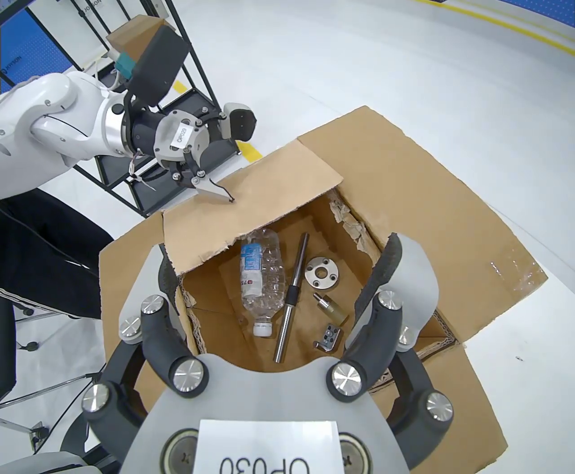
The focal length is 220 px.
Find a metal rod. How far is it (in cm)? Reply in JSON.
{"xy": [292, 296], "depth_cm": 36.1}
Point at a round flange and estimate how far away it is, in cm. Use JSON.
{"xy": [322, 271], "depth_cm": 37.6}
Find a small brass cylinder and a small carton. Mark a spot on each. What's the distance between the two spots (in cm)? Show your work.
Small brass cylinder: at (332, 307), depth ≈ 34.4 cm
Small carton: at (135, 36), depth ≈ 72.5 cm
Gap in the image plane ≈ 100.0 cm
Depth gap = 72.5 − 34.4 = 38.1 cm
Straight-line distance = √(gap in the image plane² + depth gap²) = √(100.0² + 38.1²) = 107.0 cm
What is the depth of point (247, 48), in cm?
214.5
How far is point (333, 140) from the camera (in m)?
0.300
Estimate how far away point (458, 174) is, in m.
1.075
